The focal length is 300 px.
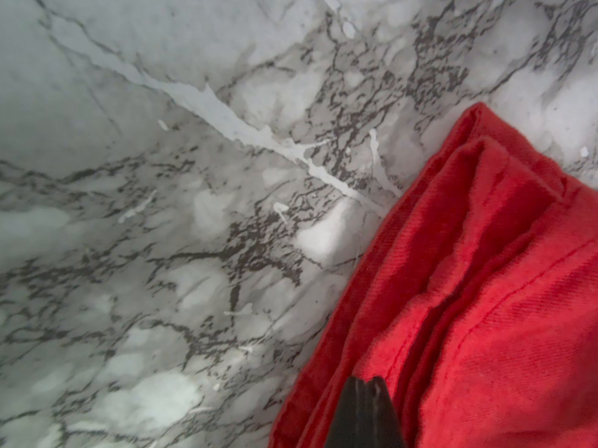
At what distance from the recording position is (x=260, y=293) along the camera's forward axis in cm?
11.6

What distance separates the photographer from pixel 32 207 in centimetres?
10.2

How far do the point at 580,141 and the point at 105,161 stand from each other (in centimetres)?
18.2

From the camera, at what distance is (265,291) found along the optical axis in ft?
0.38

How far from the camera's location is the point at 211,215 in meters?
0.11

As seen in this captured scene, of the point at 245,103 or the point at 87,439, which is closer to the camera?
the point at 245,103

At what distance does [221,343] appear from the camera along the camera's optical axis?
119 mm

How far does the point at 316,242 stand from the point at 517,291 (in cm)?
8.4

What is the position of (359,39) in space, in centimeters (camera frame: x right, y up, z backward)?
(2.1, 5.7, -9.7)

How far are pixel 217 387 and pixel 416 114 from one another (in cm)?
12.2

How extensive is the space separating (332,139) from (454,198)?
50 mm

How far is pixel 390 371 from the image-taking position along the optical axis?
11.3 centimetres

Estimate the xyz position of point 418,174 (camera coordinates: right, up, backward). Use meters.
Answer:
(0.047, 0.018, -0.110)

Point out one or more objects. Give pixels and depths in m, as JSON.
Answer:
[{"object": "pants", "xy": [548, 319], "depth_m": 0.111}]

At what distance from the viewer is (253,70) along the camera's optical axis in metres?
0.10

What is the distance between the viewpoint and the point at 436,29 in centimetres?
9.8
